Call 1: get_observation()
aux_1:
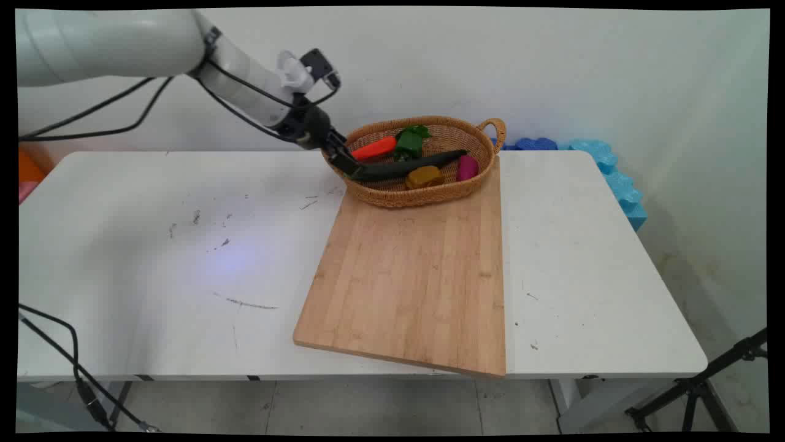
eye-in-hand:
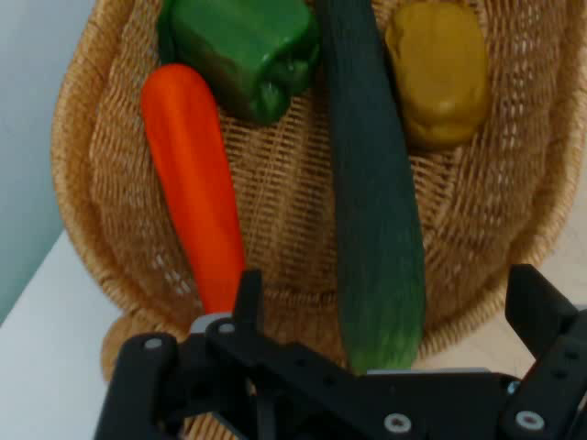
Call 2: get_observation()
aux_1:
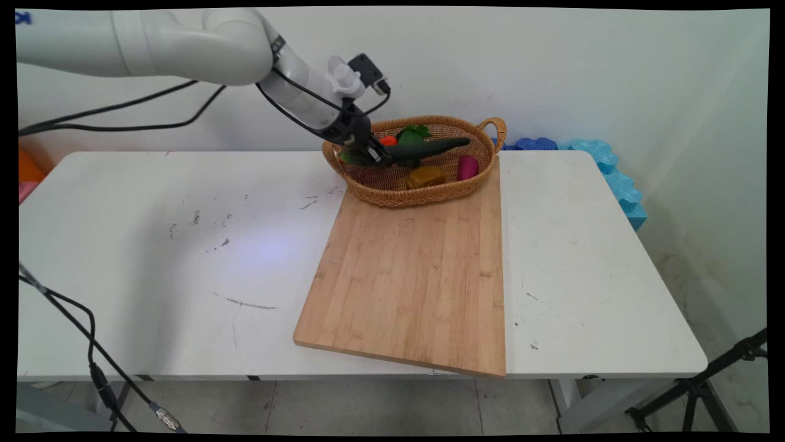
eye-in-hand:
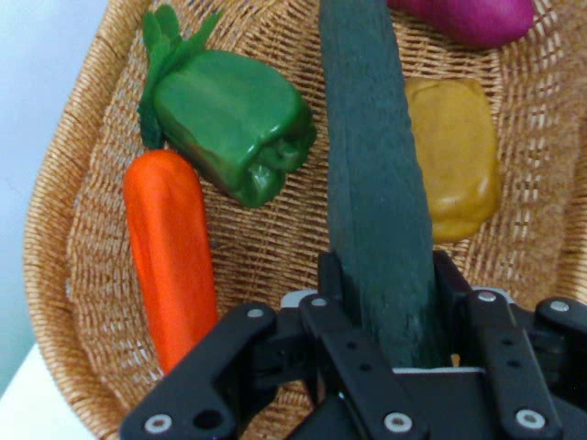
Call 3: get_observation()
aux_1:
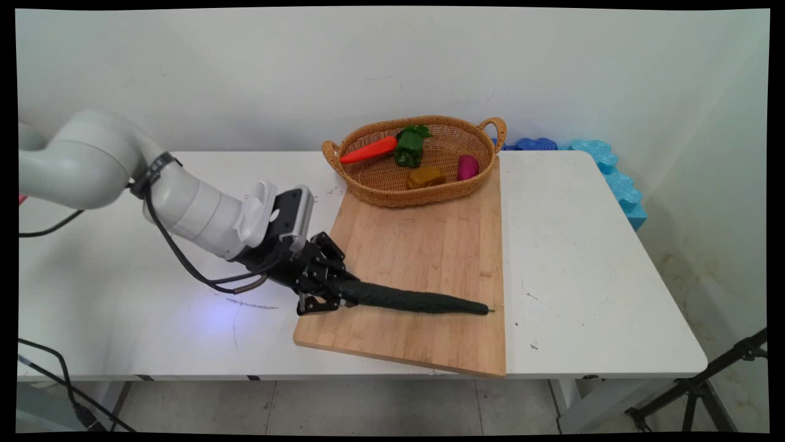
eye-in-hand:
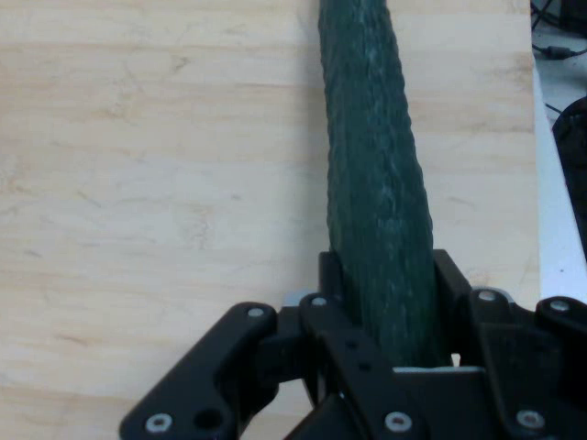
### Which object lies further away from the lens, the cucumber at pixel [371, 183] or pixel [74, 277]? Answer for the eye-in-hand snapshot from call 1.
pixel [74, 277]

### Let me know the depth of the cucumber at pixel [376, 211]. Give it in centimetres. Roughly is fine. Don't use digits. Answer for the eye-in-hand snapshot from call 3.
eighteen centimetres

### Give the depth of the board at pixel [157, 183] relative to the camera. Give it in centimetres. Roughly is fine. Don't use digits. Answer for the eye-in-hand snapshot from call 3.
thirty centimetres

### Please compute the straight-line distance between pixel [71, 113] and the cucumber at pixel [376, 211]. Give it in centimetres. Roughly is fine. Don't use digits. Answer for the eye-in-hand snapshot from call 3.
twenty-two centimetres

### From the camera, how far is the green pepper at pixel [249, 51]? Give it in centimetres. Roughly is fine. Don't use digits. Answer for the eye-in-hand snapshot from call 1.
thirty-one centimetres

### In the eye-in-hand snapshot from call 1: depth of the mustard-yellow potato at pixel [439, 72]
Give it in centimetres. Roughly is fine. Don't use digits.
thirty centimetres

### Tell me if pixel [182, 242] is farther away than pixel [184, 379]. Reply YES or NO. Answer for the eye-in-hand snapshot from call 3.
YES

